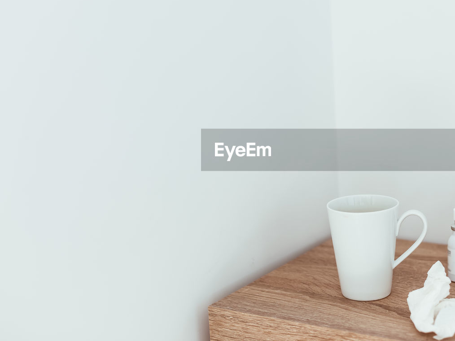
Operator: Width of the white ceramic mug greater than 5 centimetres?
Robot: Yep
Operator: In this picture, how far from the camera is the crumpled tissue in centimetres?
Robot: Roughly 72.1 centimetres.
Operator: How far away does the white ceramic mug sit from the point where this was shot in centimetres?
Robot: That's 77.2 centimetres.
